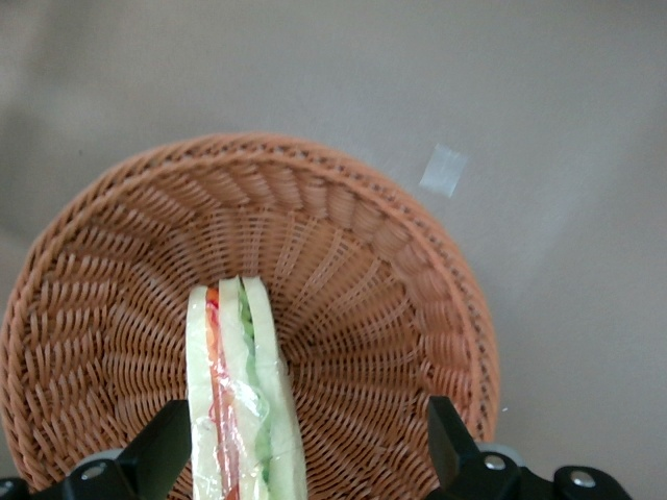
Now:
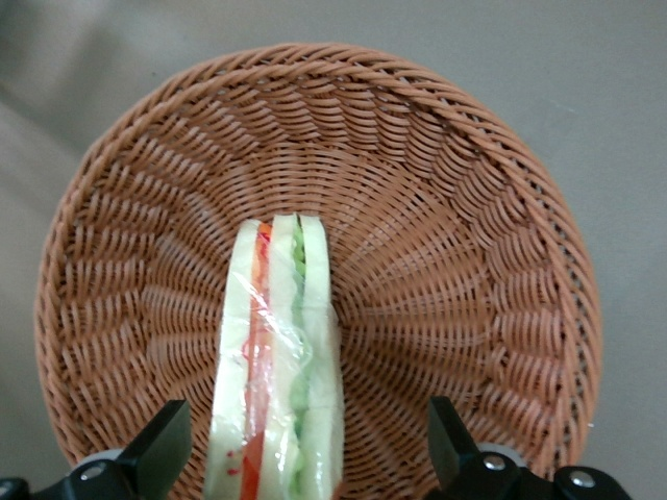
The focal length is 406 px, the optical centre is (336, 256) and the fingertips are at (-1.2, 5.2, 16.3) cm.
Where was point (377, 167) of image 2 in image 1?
[304, 223]
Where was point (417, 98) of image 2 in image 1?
[330, 177]
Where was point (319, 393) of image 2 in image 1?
[279, 441]
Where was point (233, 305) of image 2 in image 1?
[195, 374]
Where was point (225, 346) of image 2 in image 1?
[194, 414]
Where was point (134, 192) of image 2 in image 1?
[83, 274]
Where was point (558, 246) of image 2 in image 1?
[456, 284]
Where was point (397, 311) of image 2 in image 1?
[337, 346]
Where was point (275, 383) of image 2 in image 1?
[242, 440]
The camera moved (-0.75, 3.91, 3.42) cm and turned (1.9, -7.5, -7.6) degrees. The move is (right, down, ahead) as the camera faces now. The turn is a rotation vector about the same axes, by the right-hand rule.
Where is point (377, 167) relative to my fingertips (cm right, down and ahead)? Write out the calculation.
Same point in image 1: (304, 223)
Lens distortion: small
Without the rotation = (304, 223) rotated by (-1.9, 7.5, 7.6) degrees = (361, 236)
Shift in y = 236 - 167 = 69 px
Pixels from centre = 236 - 256 = -20 px
Depth = (focal length * move down - pixels from centre * move ahead) / shift = (406 * 3.91 - (-20) * 3.42) / 69 = (1587.46 - (-68.4)) / 69 = 1655.86 / 69 = 24.0 cm
Right of the camera = (x - centre x) * depth / focal length = (377 - 336) * 24.0 / 406 = 2.4 cm
Down from the camera = (y - centre y) * depth / focal length = (167 - 256) * 24.0 / 406 = -5.3 cm
Offset = (right, down, depth) - fingertips = (2.4, -5.3, 24.0) - (-1.2, 5.2, 16.3) = (3.6, -10.5, 7.7) cm
Between the fingers? no
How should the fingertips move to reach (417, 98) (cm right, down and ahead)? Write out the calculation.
Same point in image 1: (330, 177)
Lens distortion: small
Without the rotation = (330, 177) rotated by (-1.9, 7.5, 7.6) degrees = (393, 194)
Shift in y = 194 - 98 = 96 px
Pixels from centre = 194 - 256 = -62 px
Depth = (focal length * move down - pixels from centre * move ahead) / shift = (406 * 3.91 - (-62) * 3.42) / 96 = (1587.46 - (-212.04)) / 96 = 1799.5 / 96 = 18.7 cm
Right of the camera = (x - centre x) * depth / focal length = (417 - 336) * 18.7 / 406 = 3.7 cm
Down from the camera = (y - centre y) * depth / focal length = (98 - 256) * 18.7 / 406 = -7.3 cm
Offset = (right, down, depth) - fingertips = (3.7, -7.3, 18.7) - (-1.2, 5.2, 16.3) = (4.9, -12.5, 2.4) cm
Between the fingers? no
